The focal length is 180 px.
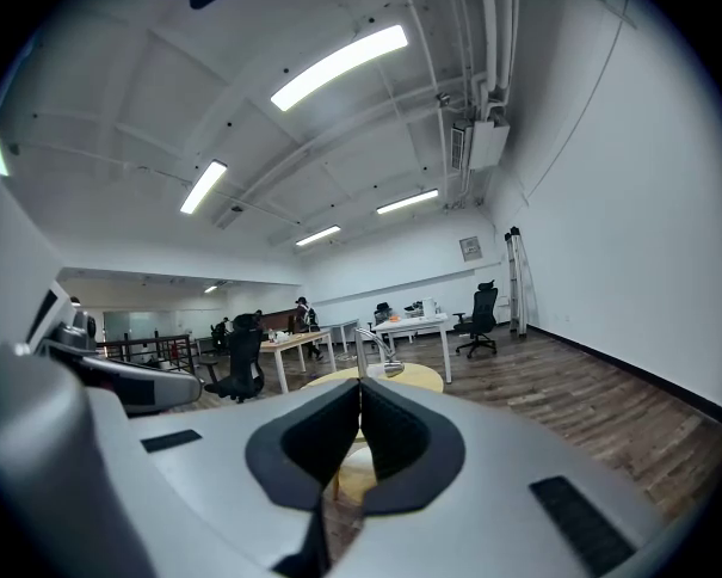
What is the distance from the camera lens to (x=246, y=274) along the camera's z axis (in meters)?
4.08

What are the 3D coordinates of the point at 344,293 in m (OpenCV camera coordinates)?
(-0.503, 0.125, 5.397)

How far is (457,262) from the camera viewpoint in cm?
403.4

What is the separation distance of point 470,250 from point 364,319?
3331mm

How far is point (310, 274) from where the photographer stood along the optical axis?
597.7cm

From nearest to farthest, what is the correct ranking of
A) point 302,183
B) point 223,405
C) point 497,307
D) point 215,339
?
point 223,405 < point 302,183 < point 497,307 < point 215,339

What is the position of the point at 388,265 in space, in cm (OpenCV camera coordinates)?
(74.2, -63.0, 481.2)

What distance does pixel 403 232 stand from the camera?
4639mm

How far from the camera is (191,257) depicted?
286.3 centimetres

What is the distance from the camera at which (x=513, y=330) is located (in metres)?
2.92

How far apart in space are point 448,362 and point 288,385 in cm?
235.6

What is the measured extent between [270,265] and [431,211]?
4656 millimetres

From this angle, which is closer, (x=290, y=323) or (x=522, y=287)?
(x=522, y=287)

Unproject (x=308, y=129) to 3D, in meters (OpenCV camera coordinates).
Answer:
(-0.729, -2.249, 1.995)

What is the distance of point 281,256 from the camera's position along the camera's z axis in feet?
17.20

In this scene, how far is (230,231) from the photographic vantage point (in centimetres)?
376.7

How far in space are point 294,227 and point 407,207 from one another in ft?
9.72

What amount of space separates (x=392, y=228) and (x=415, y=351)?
3.24 m

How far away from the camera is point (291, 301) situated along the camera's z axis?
234.23 inches

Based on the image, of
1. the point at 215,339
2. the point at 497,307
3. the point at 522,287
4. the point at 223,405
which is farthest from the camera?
the point at 215,339

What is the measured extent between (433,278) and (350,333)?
284.2 cm

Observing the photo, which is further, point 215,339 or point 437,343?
point 215,339

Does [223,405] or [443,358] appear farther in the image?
[443,358]
